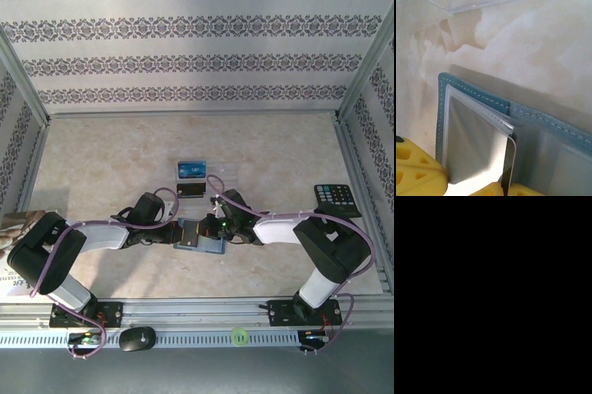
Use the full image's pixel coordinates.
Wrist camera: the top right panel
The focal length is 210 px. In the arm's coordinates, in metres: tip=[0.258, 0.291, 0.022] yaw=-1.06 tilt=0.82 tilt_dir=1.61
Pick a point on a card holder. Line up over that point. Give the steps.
Card holder: pixel (590, 145)
Going straight down, the gripper lands at: (520, 187)
Gap right in the picture: about 0.032 m
Gap up in the picture: about 0.026 m
Picture right, in the arm's axes = (cos(yaw), sin(yaw)) = (cos(-1.06), sin(-1.06)) = (0.489, -0.872)
Picture up, in the arm's axes = (-sin(yaw), cos(yaw)) = (0.872, 0.489)
Move = gap right * picture right + gap up * picture up = 0.032 * (0.489, -0.872) + 0.026 * (0.872, 0.489) = (0.038, -0.015) m
Goal = tip + move = (0.258, 0.291) + (0.038, -0.015) = (0.296, 0.276) m
Length of the move = sqrt(0.038^2 + (-0.015)^2) = 0.041 m
Already lined up (within 0.02 m)? 0.041 >= 0.02, so no
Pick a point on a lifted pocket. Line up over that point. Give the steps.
Lifted pocket: pixel (473, 145)
Going straight down, the gripper lands at: (520, 187)
Gap right in the picture: about -0.032 m
Gap up in the picture: about 0.015 m
Picture right, in the arm's axes = (cos(yaw), sin(yaw)) = (cos(-1.06), sin(-1.06)) = (0.489, -0.872)
Picture up, in the arm's axes = (-sin(yaw), cos(yaw)) = (0.872, 0.489)
Move = gap right * picture right + gap up * picture up = -0.032 * (0.489, -0.872) + 0.015 * (0.872, 0.489) = (-0.003, 0.035) m
Goal = tip + move = (0.258, 0.291) + (-0.003, 0.035) = (0.255, 0.326) m
Length of the move = sqrt((-0.003)^2 + 0.035^2) = 0.035 m
Already lined up (within 0.02 m)? 0.035 >= 0.02, so no
